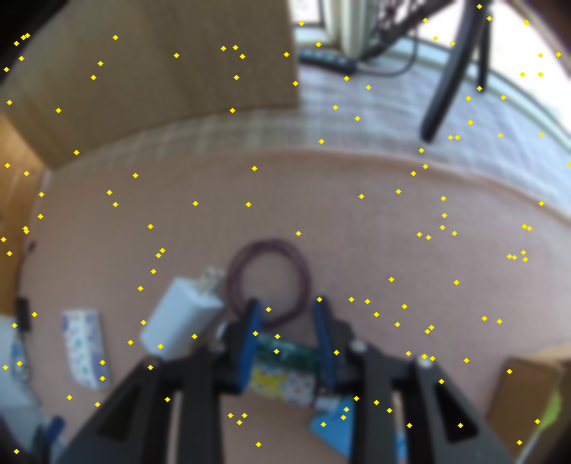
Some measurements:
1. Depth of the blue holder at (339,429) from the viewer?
It's roughly 0.101 m from the lens.
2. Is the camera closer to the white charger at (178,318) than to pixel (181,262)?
Yes
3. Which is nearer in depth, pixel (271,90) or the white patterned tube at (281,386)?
The nearer one is the white patterned tube at (281,386).
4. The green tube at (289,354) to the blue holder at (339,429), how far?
Roughly 0.066 m.
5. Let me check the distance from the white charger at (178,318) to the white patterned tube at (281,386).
They're about 0.067 m apart.
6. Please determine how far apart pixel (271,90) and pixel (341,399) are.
Just about 0.233 m.
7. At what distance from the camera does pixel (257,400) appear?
Close to 0.117 m.
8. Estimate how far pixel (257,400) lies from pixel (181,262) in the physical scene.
Close to 0.109 m.
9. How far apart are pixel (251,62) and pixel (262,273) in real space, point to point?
Roughly 0.163 m in a straight line.
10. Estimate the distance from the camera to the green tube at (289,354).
It's about 0.108 m away.
